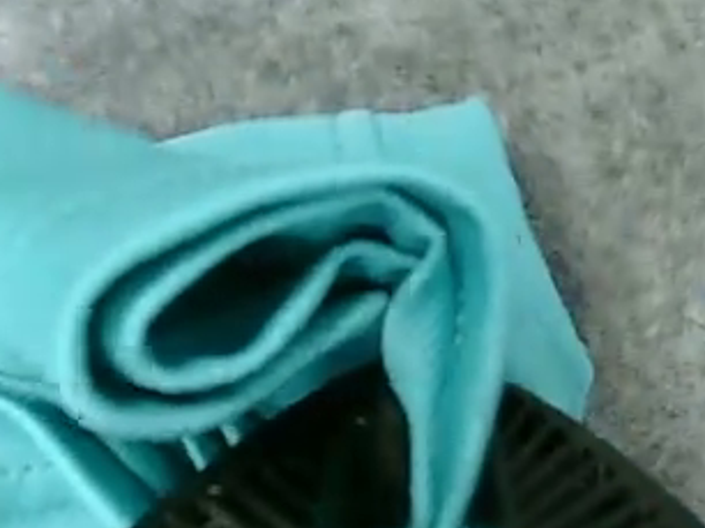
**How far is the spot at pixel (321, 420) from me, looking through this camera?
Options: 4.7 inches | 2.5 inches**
4.7 inches

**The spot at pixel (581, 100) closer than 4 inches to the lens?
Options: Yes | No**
No

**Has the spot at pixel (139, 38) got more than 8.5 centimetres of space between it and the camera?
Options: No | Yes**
Yes

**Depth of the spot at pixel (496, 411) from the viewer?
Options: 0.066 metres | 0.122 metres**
0.122 metres

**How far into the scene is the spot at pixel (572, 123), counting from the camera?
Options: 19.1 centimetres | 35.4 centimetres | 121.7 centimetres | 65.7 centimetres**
19.1 centimetres

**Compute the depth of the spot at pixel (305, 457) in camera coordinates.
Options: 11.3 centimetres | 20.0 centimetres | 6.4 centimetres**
11.3 centimetres

